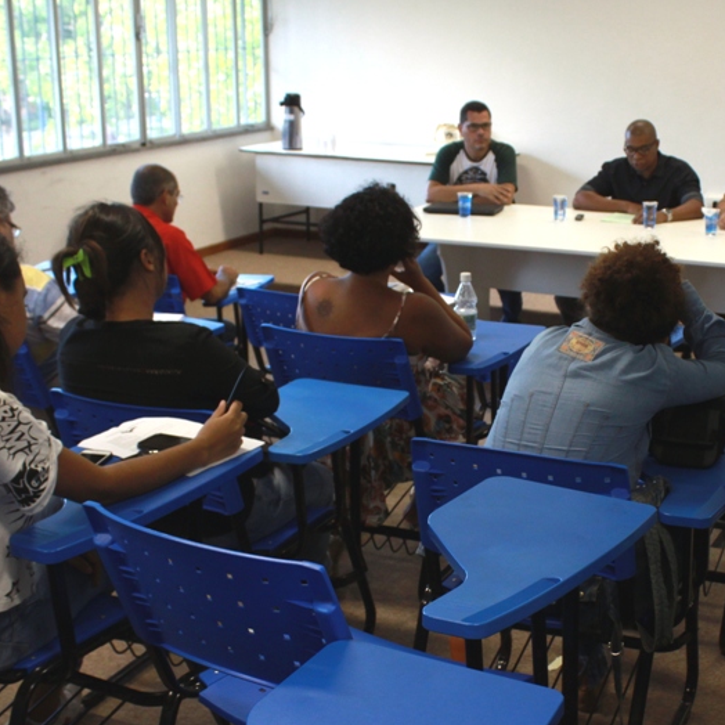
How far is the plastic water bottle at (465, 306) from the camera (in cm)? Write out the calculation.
Edge pixels: (471, 275), (471, 336)
True span ≈ 21.7 cm
Span in the image = 336 − 275 = 61 px
Focal length ≈ 1130 px
Distance from the camera = focal length × true span / span in the image = 1130 × 21.7 / 61 = 402.0 cm
